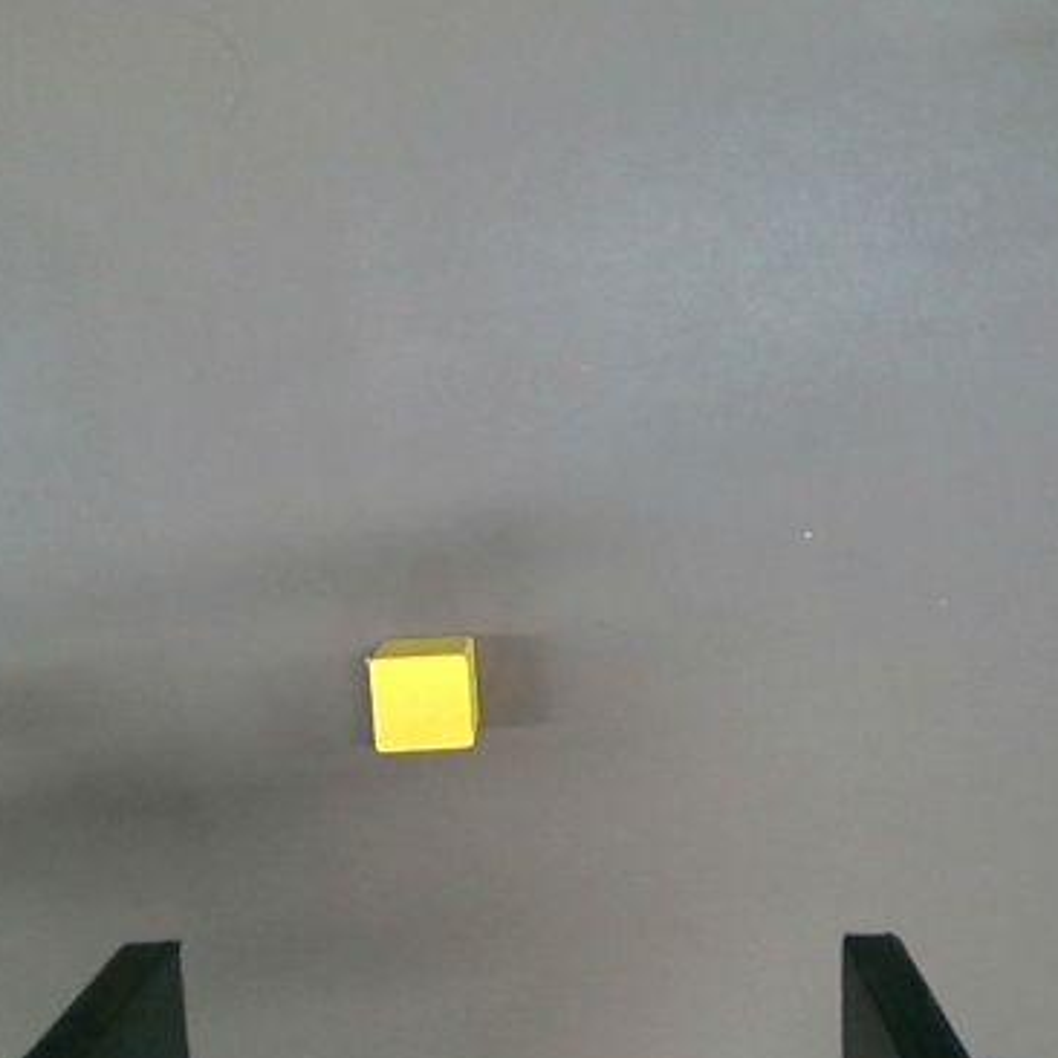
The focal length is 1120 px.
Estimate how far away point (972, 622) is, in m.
0.600
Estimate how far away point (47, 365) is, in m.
0.588
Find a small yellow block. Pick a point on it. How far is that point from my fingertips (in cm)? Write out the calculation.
Where the fingertips would meet: at (514, 958), depth ≈ 16.4 cm
Small yellow block: at (423, 677), depth ≈ 56.0 cm
Forward = object depth - fingertip depth = 56.0 - 16.4 = 39.6 cm
Right of the fingertips ≈ -7.2 cm
Down from the fingertips ≈ 0.4 cm
Total distance = √(forward² + right² + down²) = √(39.6² + (-7.2)² + 0.4²) = 40.3 cm
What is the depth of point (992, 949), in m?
0.628
